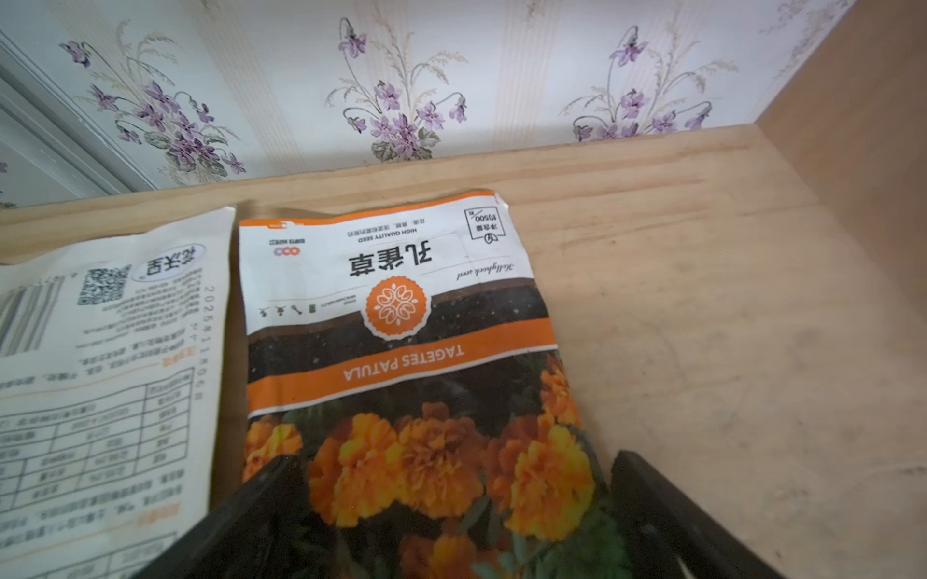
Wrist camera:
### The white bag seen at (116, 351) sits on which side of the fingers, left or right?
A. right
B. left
B. left

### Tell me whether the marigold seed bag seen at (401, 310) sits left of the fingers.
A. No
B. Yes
B. Yes

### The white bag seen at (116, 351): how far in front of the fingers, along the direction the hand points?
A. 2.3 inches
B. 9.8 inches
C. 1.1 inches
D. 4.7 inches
C. 1.1 inches

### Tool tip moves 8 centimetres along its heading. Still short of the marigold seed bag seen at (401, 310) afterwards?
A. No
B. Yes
A. No

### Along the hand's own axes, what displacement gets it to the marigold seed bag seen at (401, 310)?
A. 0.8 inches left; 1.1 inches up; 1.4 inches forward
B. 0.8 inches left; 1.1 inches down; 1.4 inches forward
A. 0.8 inches left; 1.1 inches up; 1.4 inches forward

